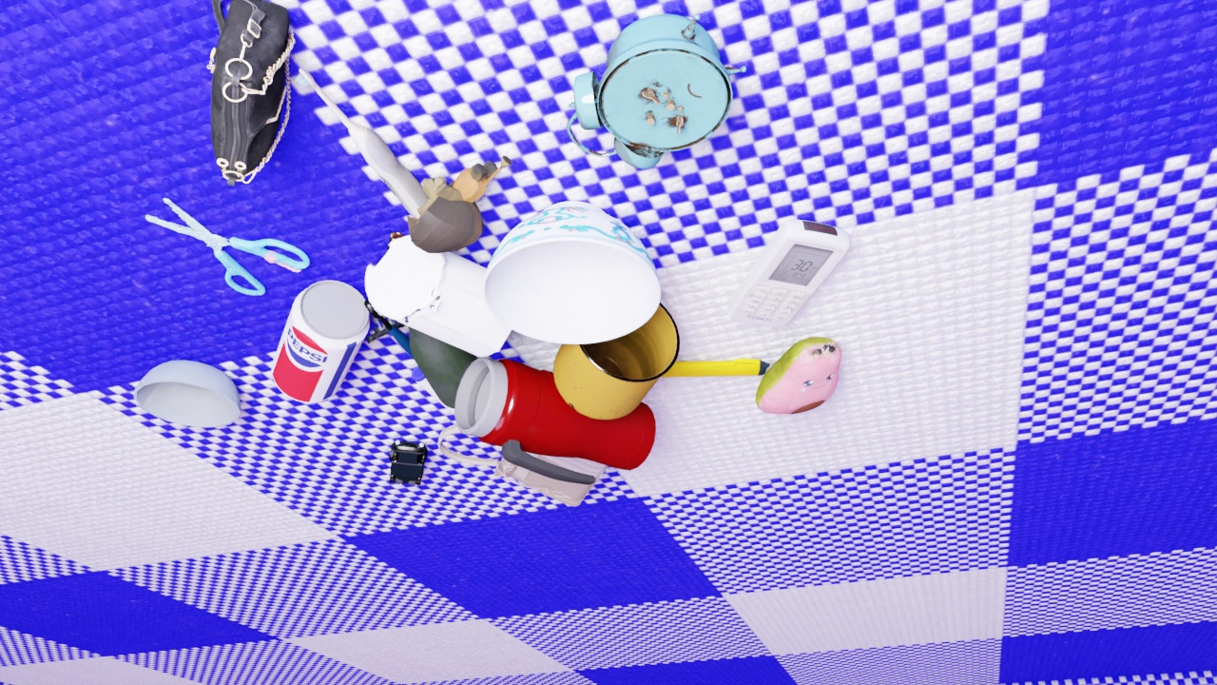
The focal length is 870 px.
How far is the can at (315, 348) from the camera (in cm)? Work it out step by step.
Edges: (347, 284), (290, 397)
True span across the line of sight ≈ 12.2 cm
Apparent span = √((347 - 290)² + (397 - 284)²) = 127 px
Depth = focal length × true span / apparent span = 870 × 12.2 / 127 = 83.6 cm
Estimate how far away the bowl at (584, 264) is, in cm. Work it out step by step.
Edges: (485, 283), (660, 284)
True span across the line of sight ≈ 14.6 cm
Apparent span = √((660 - 485)² + (284 - 283)²) = 175 px
Depth = focal length × true span / apparent span = 870 × 14.6 / 175 = 72.6 cm
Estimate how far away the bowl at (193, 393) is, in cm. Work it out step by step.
Edges: (135, 387), (239, 402)
True span across the line of sight ≈ 11.3 cm
Apparent span = √((239 - 135)² + (402 - 387)²) = 105 px
Depth = focal length × true span / apparent span = 870 × 11.3 / 105 = 93.6 cm
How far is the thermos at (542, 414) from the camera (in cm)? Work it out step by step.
Edges: (457, 391), (654, 440)
True span across the line of sight ≈ 20.6 cm
Apparent span = √((654 - 457)² + (440 - 391)²) = 203 px
Depth = focal length × true span / apparent span = 870 × 20.6 / 203 = 88.3 cm
